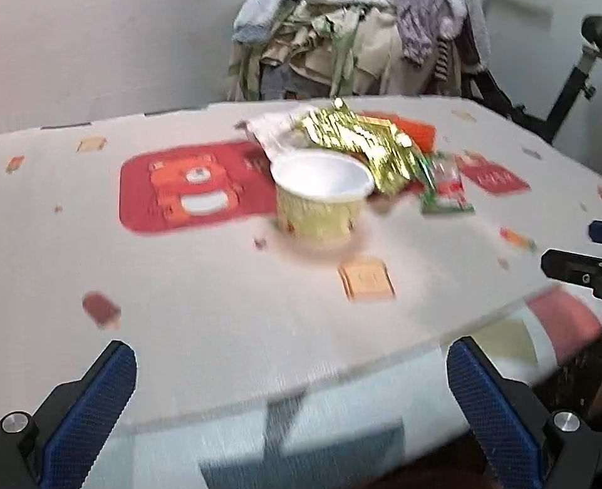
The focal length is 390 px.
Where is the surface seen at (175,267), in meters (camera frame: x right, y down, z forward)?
(-0.099, 0.018, 0.296)

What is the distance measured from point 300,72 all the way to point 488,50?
60.8 cm

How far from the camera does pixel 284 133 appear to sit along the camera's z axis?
41.7cm

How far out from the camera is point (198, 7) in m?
1.044

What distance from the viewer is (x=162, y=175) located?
0.410 metres

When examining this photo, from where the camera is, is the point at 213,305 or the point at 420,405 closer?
the point at 420,405

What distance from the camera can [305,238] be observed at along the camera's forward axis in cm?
32.5

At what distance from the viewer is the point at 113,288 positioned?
26.9 cm

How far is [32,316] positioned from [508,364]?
0.354 m

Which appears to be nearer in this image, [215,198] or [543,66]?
[215,198]

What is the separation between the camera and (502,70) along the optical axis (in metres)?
1.366

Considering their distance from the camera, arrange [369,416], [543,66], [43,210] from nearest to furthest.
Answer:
1. [369,416]
2. [43,210]
3. [543,66]

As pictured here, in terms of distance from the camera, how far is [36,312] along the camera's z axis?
238mm

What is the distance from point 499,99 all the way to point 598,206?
32.61 inches

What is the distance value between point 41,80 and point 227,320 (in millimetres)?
1078

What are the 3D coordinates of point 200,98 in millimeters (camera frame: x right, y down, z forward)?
(-346, -502, 1234)

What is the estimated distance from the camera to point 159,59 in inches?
42.20

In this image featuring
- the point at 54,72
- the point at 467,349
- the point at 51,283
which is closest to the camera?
the point at 467,349

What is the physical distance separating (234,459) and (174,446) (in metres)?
0.034

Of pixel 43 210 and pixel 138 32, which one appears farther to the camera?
pixel 138 32

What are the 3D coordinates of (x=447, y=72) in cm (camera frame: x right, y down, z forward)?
(43.6, -50.2, 99.9)

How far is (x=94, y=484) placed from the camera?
0.518 ft

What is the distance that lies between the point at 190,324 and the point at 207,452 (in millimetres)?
93
